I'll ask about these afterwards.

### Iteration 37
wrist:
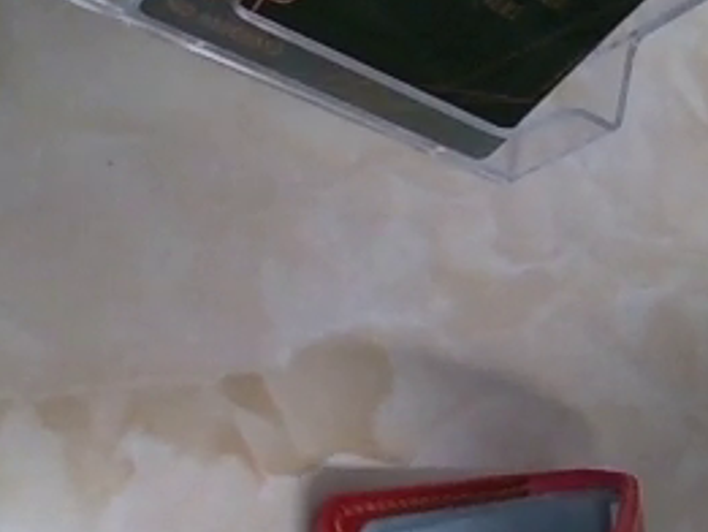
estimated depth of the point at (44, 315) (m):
0.180
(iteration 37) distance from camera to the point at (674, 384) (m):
0.272

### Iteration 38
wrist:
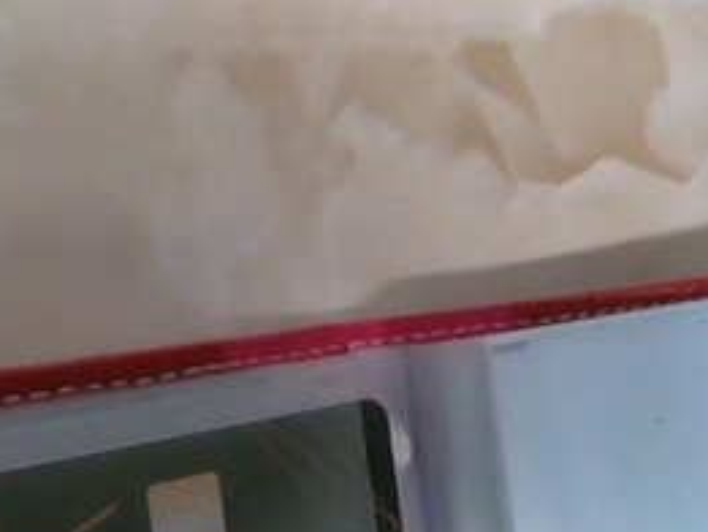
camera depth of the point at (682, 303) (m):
0.155
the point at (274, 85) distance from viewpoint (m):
0.134
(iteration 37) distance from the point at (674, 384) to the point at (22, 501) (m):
0.167
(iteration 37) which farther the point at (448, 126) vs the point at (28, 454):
point at (448, 126)
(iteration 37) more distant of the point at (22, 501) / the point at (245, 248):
point at (245, 248)
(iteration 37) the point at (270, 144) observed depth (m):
0.211
